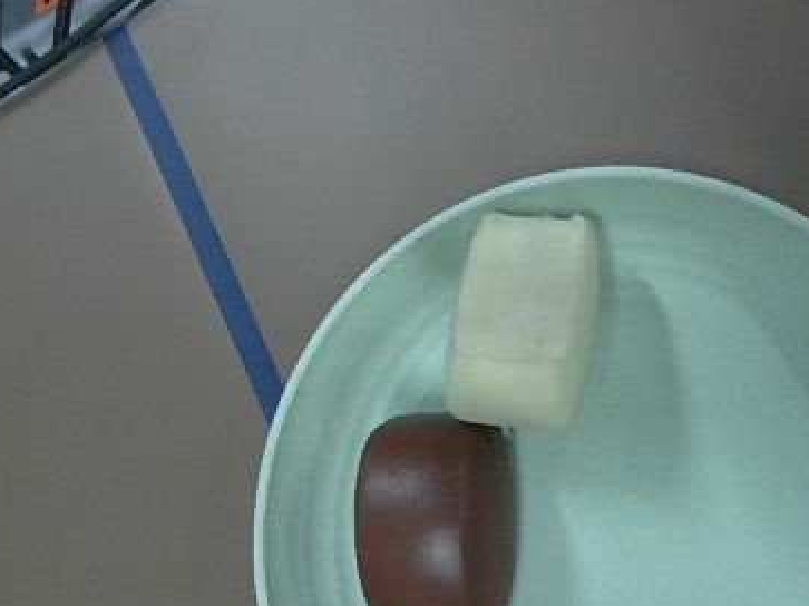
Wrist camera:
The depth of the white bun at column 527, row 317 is 267 mm.
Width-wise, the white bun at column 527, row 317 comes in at 38 mm.
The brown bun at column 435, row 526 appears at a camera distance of 266 mm.
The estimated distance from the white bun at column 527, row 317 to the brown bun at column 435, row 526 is 59 mm.
